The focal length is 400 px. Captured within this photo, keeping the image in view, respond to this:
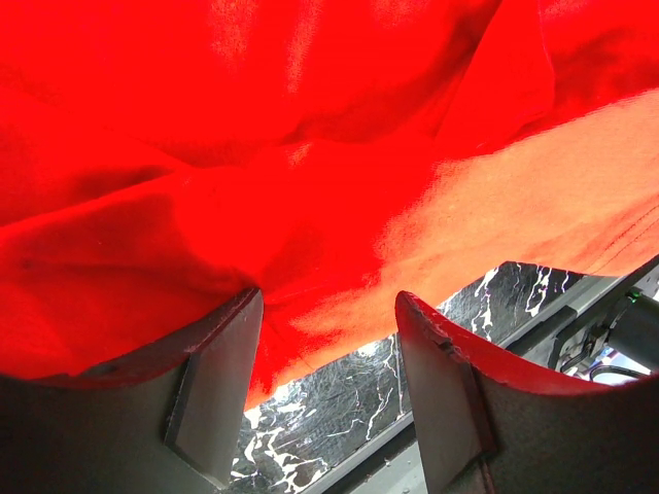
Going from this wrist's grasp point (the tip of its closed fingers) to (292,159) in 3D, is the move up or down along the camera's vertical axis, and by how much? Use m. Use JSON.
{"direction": "up", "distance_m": 0.048}

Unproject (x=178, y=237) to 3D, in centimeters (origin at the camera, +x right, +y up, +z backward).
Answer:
(-4.4, 0.4, -11.6)

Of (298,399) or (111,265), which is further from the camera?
(298,399)

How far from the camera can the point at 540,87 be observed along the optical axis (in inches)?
5.16

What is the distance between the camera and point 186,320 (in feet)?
0.428

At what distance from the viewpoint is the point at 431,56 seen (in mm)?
143

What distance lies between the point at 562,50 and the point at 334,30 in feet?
0.259

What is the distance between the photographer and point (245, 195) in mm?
123

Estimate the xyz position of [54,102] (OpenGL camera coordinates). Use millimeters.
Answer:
(-68, 37, -98)

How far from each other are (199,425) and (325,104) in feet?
0.337

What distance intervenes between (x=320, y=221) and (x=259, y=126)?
0.036 m

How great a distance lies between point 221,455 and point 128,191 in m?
0.075

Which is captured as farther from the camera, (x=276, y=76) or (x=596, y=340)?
(x=596, y=340)

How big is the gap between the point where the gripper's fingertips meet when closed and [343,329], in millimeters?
21

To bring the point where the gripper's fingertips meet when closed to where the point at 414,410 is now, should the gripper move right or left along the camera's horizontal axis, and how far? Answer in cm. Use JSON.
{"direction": "right", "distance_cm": 2.8}

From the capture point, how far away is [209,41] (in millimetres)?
108

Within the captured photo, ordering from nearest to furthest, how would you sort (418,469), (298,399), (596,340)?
(298,399) → (418,469) → (596,340)

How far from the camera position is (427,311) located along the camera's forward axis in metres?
0.122

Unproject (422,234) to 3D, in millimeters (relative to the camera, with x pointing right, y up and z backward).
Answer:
(33, 6, -143)

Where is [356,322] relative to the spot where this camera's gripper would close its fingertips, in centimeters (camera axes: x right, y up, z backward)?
(1.3, -1.0, -1.6)

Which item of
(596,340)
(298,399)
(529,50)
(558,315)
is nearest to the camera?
(529,50)

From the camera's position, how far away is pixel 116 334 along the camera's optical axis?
12.1 cm

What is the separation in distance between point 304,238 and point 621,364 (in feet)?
1.538

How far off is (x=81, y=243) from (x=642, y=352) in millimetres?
453

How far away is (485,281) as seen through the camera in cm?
24.9

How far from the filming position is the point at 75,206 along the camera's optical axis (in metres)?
0.105

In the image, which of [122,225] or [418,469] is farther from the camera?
[418,469]
